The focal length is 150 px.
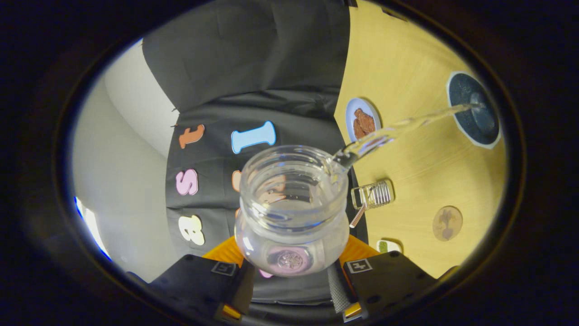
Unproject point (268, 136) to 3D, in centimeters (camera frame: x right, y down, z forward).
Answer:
(-14.8, -21.7, 84.7)

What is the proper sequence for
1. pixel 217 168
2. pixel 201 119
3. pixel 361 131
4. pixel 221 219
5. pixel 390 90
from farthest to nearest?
1. pixel 201 119
2. pixel 217 168
3. pixel 221 219
4. pixel 361 131
5. pixel 390 90

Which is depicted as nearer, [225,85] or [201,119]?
[225,85]

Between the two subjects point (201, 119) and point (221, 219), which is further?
point (201, 119)

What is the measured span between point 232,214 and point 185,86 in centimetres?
133.3

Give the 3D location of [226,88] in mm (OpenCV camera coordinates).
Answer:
(-547, -757, 954)

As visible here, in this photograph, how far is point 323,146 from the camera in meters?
0.775

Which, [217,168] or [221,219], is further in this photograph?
[217,168]

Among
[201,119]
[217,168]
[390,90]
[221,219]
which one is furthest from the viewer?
[201,119]

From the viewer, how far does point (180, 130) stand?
43.97 inches

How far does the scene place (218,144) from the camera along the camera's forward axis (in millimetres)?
911

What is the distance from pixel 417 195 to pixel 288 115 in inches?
32.71

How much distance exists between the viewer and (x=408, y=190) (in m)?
0.279

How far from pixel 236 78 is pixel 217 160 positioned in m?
0.740

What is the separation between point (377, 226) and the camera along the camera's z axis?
0.422 m

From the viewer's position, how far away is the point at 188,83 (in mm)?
840

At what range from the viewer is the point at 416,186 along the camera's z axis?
250mm

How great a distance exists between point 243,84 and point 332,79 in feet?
2.217

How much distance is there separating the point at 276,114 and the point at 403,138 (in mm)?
780

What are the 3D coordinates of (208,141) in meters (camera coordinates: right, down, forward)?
(-0.622, -0.228, 0.946)

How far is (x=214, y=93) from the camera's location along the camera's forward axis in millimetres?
989

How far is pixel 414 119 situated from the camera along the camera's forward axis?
0.733 ft

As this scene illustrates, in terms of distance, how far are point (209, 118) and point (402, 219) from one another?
1.417 metres
